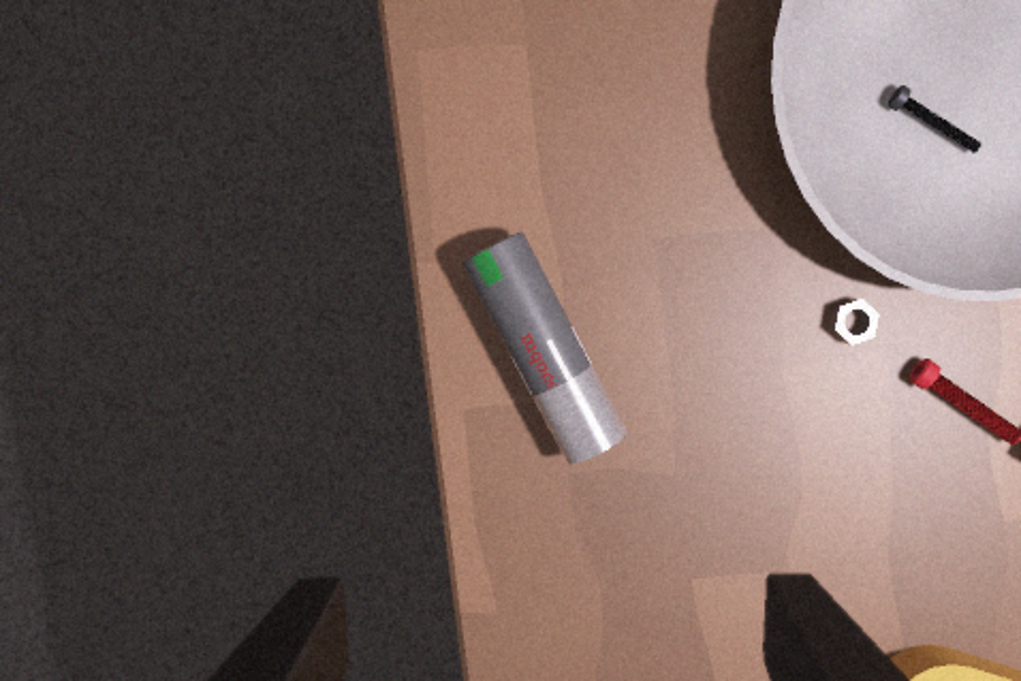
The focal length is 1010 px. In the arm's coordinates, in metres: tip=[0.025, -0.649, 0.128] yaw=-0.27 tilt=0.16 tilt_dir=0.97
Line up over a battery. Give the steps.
Battery: pixel (545, 349)
Spot straight below the gripper: (526, 435)
Error right in the image: about 0.004 m
Error up in the image: about 0.029 m
Image right, in the arm's axes = (cos(yaw), sin(yaw)) = (cos(-0.27), sin(-0.27)) = (0.964, -0.267)
Image up, in the arm's axes = (-sin(yaw), cos(yaw)) = (0.267, 0.964)
Move = error right * image right + error up * image up = 0.004 * (0.964, -0.267) + 0.029 * (0.267, 0.964) = (0.012, 0.027) m
New position = tip + move = (0.025, -0.649) + (0.012, 0.027) = (0.037, -0.622) m
Distance to move = sqrt(0.012^2 + 0.027^2) = 0.030 m
Lined up before the move (within 0.02 m)? 0.030 >= 0.02, so no
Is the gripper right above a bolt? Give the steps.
Bolt: pixel (962, 400)
Spot straight below the gripper: (526, 435)
Error right in the image: about 0.139 m
Error up in the image: about 0.011 m
Image right, in the arm's axes = (cos(yaw), sin(yaw)) = (cos(-0.27), sin(-0.27)) = (0.964, -0.267)
Image up, in the arm's axes = (-sin(yaw), cos(yaw)) = (0.267, 0.964)
Move = error right * image right + error up * image up = 0.139 * (0.964, -0.267) + 0.011 * (0.267, 0.964) = (0.137, -0.027) m
New position = tip + move = (0.025, -0.649) + (0.137, -0.027) = (0.162, -0.676) m
Distance to move = sqrt(0.137^2 + (-0.027)^2) = 0.140 m
Lined up (within 0.02 m)? 0.140 >= 0.02, so no
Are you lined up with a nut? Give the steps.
Nut: pixel (866, 325)
Spot straight below the gripper: (526, 435)
Error right in the image: about 0.108 m
Error up in the image: about 0.035 m
Image right, in the arm's axes = (cos(yaw), sin(yaw)) = (cos(-0.27), sin(-0.27)) = (0.964, -0.267)
Image up, in the arm's axes = (-sin(yaw), cos(yaw)) = (0.267, 0.964)
Move = error right * image right + error up * image up = 0.108 * (0.964, -0.267) + 0.035 * (0.267, 0.964) = (0.113, 0.005) m
New position = tip + move = (0.025, -0.649) + (0.113, 0.005) = (0.138, -0.644) m
Distance to move = sqrt(0.113^2 + 0.005^2) = 0.113 m
Lined up (within 0.02 m)? 0.113 >= 0.02, so no
